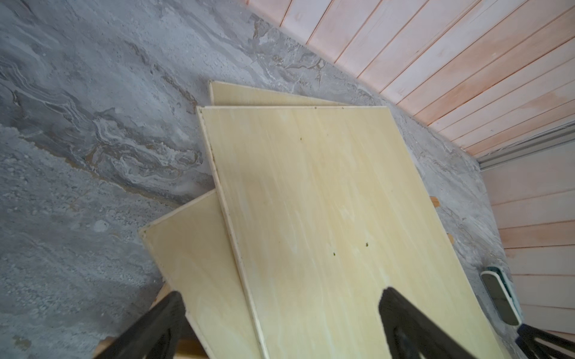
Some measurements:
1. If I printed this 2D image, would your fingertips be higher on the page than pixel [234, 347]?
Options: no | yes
yes
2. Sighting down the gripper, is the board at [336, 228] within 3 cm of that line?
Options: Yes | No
No
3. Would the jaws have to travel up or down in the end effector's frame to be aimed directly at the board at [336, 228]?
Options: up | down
down
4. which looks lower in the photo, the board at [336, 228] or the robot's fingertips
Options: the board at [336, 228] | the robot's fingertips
the robot's fingertips
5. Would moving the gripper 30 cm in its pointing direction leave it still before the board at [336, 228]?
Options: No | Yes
No
